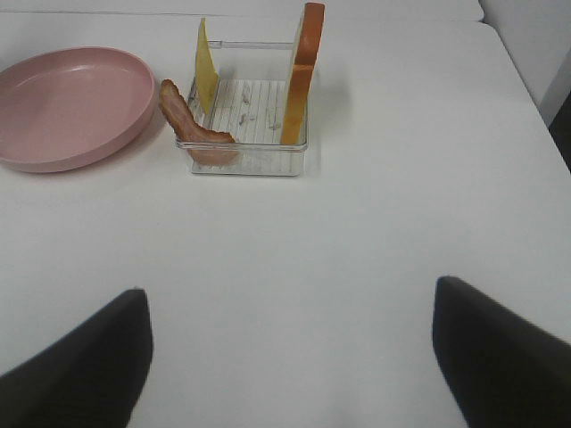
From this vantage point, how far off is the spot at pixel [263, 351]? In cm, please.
35.3 cm
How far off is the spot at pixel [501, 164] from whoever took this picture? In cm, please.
48.5 cm
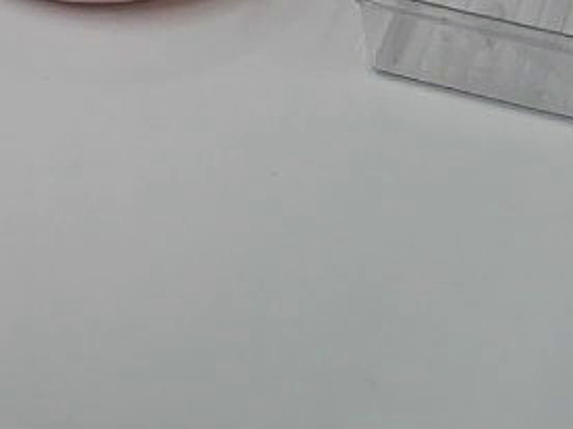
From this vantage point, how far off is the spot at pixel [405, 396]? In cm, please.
36.8 cm
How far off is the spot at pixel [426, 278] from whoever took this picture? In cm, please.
39.6 cm
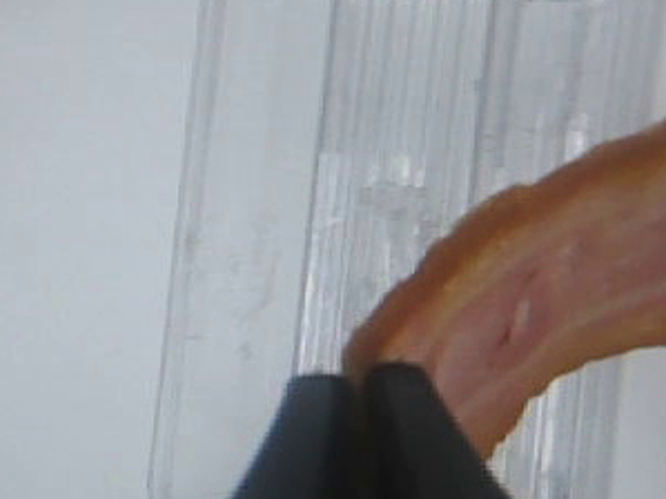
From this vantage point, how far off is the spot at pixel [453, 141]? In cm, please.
34.0 cm
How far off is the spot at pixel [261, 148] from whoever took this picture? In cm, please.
41.4 cm
